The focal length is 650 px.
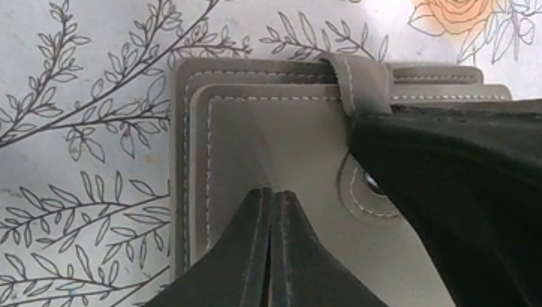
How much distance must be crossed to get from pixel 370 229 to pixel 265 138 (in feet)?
0.135

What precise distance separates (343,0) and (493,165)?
0.079 metres

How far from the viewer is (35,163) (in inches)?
5.46

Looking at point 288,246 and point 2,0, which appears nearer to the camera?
point 288,246

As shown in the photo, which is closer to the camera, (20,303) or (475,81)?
(20,303)

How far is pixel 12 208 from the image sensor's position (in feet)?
0.450

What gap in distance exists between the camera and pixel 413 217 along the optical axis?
0.151m

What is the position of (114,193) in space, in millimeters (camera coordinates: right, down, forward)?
(-36, 9, 149)

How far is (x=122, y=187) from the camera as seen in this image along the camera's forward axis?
0.491ft

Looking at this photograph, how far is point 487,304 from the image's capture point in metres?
0.138

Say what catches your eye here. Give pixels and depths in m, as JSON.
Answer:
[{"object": "holder", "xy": [273, 135], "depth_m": 0.155}]

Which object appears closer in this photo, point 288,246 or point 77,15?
point 288,246

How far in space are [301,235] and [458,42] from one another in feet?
0.393

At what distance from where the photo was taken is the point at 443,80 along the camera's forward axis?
7.81 inches

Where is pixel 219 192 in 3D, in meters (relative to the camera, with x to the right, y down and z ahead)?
(-0.012, 0.009, 0.153)

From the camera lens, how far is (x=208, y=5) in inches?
6.17

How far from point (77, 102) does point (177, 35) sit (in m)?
0.029

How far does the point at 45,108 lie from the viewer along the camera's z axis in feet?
0.455
